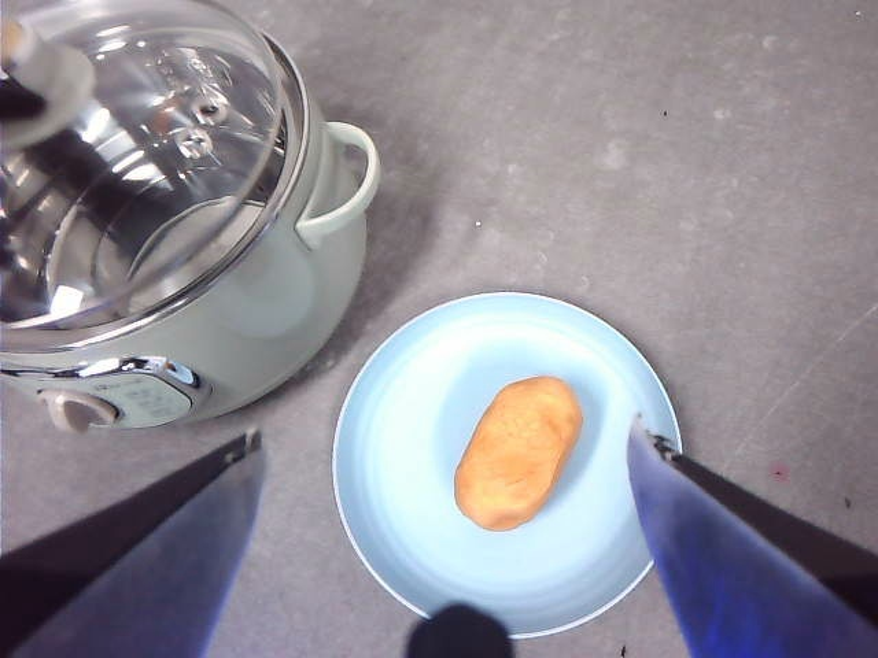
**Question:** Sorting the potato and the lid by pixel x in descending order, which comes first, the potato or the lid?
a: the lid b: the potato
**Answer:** b

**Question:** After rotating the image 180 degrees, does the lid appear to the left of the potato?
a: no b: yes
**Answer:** a

